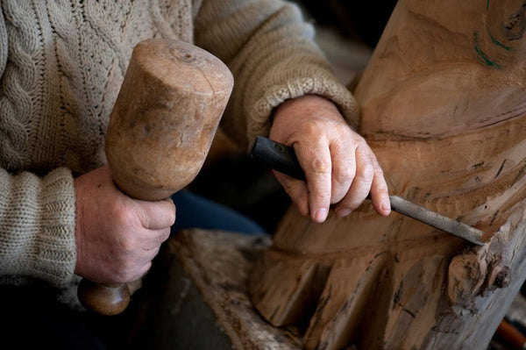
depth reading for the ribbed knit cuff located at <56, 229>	73.3 centimetres
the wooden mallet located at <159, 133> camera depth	66.5 centimetres
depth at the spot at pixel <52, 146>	80.6 centimetres
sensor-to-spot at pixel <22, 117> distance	77.0 centimetres
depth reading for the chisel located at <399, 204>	74.7 centimetres
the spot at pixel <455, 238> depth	75.8 centimetres
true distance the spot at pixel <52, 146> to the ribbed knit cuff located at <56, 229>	11.0 centimetres
